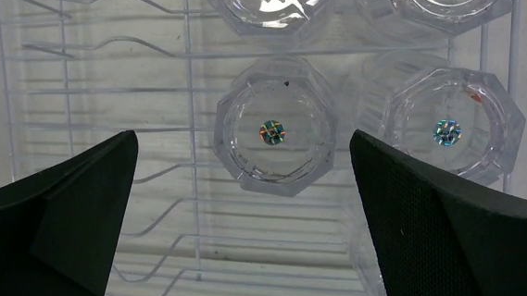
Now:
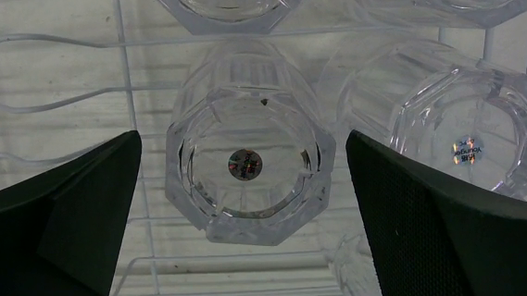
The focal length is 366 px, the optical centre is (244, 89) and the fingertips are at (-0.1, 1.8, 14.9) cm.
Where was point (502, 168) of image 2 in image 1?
[477, 150]
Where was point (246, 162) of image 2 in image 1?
[273, 131]
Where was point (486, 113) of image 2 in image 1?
[462, 102]
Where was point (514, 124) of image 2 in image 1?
[486, 114]
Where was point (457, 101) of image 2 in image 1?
[436, 91]
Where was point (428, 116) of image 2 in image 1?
[413, 101]
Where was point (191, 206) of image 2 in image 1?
[231, 161]
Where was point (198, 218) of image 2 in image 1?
[235, 171]
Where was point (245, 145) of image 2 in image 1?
[273, 117]
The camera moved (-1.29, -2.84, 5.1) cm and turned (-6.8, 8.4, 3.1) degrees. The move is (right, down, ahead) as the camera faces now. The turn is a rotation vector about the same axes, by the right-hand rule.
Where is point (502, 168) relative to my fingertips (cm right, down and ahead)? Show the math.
Same point in image 1: (477, 150)
Lens distortion: small
Without the rotation = (477, 150) rotated by (6.8, -8.4, -3.1) degrees = (407, 93)
Disparity in x = 407 - 502 = -95 px
Pixels from centre = 407 - 244 = 163 px
Depth = (focal length × move right - pixels from centre × move ahead) / disparity = (366 × (-1.29) - 163 × 5.1) / (-95) = (-472.14 - 831.3) / (-95) = -1303.44 / (-95) = 13.7 cm
Right of the camera = (x - centre x) × depth / focal length = (502 - 244) × 13.7 / 366 = 9.7 cm
Down from the camera = (y - centre y) × depth / focal length = (168 - 89) × 13.7 / 366 = 3.0 cm
Offset = (right, down, depth) - fingertips = (9.7, 3.0, 13.7) - (-0.1, 1.8, 14.9) = (9.8, 1.2, -1.2) cm
Between the fingers? no
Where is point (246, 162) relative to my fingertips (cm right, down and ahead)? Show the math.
Same point in image 1: (273, 131)
Lens distortion: small
Without the rotation = (273, 131) rotated by (6.8, -8.4, -3.1) degrees = (220, 87)
Disparity in y = 87 - 162 = -75 px
Pixels from centre = 87 - 89 = -2 px
Depth = (focal length × move down - pixels from centre × move ahead) / disparity = (366 × (-2.84) - (-2) × 5.1) / (-75) = (-1039.44 - (-10.2)) / (-75) = -1029.24 / (-75) = 13.7 cm
Right of the camera = (x - centre x) × depth / focal length = (246 - 244) × 13.7 / 366 = 0.1 cm
Down from the camera = (y - centre y) × depth / focal length = (162 - 89) × 13.7 / 366 = 2.7 cm
Offset = (right, down, depth) - fingertips = (0.1, 2.7, 13.7) - (-0.1, 1.8, 14.9) = (0.2, 0.9, -1.2) cm
Between the fingers? yes
